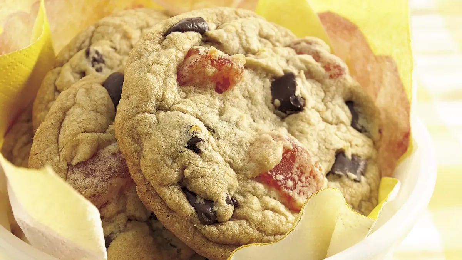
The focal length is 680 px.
Input: What width must the gripper clear to close on the candied orange piece at (295, 176), in inches? Reply in plain English.
Output: The width across the candied orange piece at (295, 176) works out to 0.7 inches.
Input: Is the cookie at (240, 128)'s width under 6 inches?
Output: yep
Input: Find the depth of the chocolate chunk at (189, 26). Give it in inches. Reply in plain English.
Output: In camera coordinates, the chocolate chunk at (189, 26) has a depth of 7.6 inches.
Input: Measure the straight-line distance from the cookie at (240, 128) to the chocolate chunk at (189, 26). Give it in inches. Reply in plain English.
Output: From the cookie at (240, 128) to the chocolate chunk at (189, 26) it is 1.3 inches.
Input: camera to the cookie at (240, 128) distance pls
Give it in inches. Reply in plain English.
Output: Seen from the camera, the cookie at (240, 128) lies at a depth of 7.4 inches.
Input: Find the distance between the candied orange piece at (295, 176) and the camera. Give it in inches. Reply in plain English.
Output: The range from the camera to the candied orange piece at (295, 176) is 7.4 inches.
Input: What's the span of the chocolate chunk at (189, 26) along its longest direction, in inches? Reply in plain English.
Output: Tip to tip, the chocolate chunk at (189, 26) measures about 0.5 inches.
